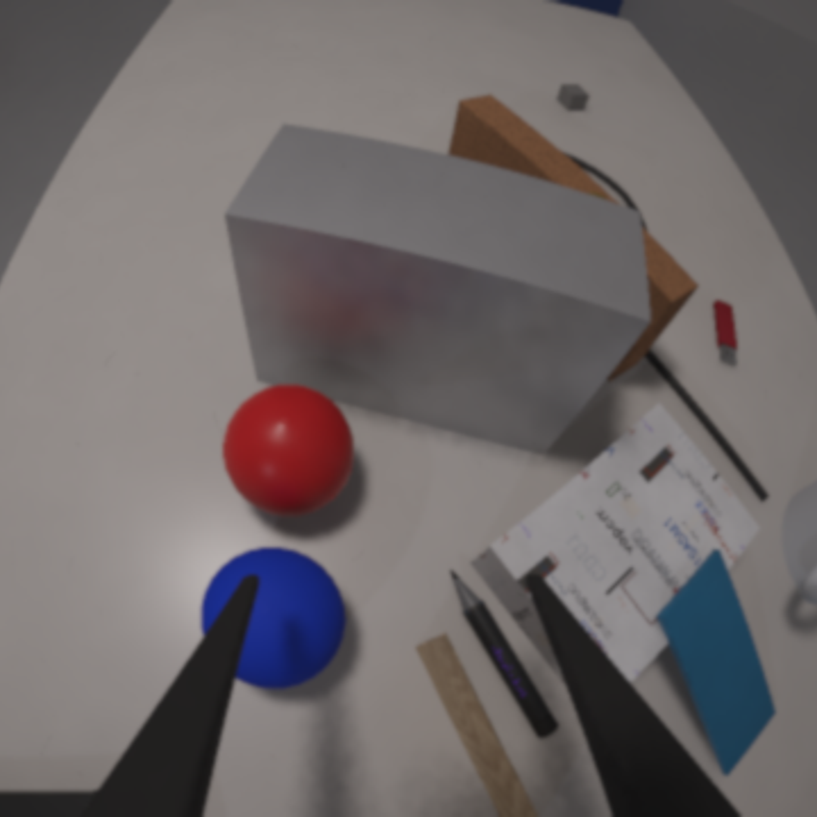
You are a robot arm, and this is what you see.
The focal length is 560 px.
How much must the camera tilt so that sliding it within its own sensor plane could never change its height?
29°.
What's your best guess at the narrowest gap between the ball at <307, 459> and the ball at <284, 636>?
15 mm.
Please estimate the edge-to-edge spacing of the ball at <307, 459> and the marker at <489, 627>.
61 mm.
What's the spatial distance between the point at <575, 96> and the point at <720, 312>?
240 mm.
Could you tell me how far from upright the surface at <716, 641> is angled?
70°.
